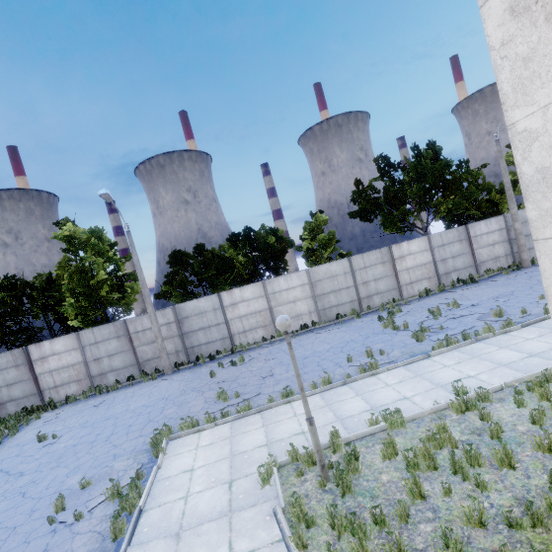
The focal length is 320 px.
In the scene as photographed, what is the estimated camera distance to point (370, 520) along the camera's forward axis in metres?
5.16

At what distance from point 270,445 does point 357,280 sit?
14505 mm

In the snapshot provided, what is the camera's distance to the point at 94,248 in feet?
67.2

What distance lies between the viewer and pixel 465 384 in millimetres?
8655

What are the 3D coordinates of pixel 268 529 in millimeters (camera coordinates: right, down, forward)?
(-147, 4491, 5489)

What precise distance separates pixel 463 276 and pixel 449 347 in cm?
1310

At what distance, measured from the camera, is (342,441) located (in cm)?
737

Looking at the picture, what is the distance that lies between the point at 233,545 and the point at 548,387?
734cm

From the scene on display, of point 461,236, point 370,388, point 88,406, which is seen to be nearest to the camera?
point 370,388

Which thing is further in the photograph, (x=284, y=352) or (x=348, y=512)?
(x=284, y=352)

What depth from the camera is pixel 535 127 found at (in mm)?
3498

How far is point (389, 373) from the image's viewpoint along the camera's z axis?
10.6 m

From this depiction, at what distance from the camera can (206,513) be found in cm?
624

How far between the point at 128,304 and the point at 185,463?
16231mm

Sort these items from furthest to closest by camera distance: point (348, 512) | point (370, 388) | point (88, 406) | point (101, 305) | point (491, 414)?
1. point (101, 305)
2. point (88, 406)
3. point (370, 388)
4. point (491, 414)
5. point (348, 512)

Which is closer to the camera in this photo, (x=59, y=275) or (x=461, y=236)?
(x=59, y=275)

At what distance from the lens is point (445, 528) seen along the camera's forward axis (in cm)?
471

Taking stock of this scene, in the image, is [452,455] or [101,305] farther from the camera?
[101,305]

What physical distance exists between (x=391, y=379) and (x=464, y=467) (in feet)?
14.4

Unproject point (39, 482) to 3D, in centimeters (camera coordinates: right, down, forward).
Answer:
(-722, 628, 930)

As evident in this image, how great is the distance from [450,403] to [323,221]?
1956 cm

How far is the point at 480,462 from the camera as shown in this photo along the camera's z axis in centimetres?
565

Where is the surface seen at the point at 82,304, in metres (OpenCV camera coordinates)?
(-12.01, 1.79, 19.24)
